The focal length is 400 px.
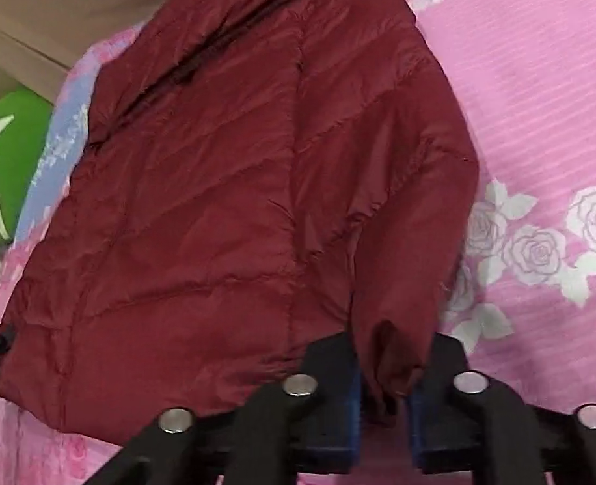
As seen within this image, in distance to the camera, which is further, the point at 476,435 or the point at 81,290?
the point at 81,290

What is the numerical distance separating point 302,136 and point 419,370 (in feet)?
0.475

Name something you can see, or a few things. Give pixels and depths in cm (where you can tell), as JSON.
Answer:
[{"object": "jacket", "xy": [225, 186], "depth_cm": 21.6}, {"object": "green cushion", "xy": [3, 174]}]

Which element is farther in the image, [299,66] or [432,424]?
[299,66]

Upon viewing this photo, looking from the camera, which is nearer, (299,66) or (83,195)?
(299,66)

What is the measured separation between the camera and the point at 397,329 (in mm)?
94

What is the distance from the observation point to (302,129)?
205 mm

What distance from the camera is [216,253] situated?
18.8cm

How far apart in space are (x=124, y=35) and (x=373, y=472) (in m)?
0.762

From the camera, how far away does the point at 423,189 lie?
0.404 ft

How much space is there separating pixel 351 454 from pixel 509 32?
0.670ft

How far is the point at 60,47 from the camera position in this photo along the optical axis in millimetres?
642

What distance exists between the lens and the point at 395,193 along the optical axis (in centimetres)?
13.6

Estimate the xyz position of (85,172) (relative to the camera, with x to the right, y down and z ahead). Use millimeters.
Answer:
(-264, -77, 436)

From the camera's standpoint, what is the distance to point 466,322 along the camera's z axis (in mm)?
130

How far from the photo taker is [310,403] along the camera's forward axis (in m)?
0.078

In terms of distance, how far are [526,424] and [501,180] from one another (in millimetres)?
107

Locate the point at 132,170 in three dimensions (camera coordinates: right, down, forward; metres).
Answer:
(-0.150, -0.059, 0.334)
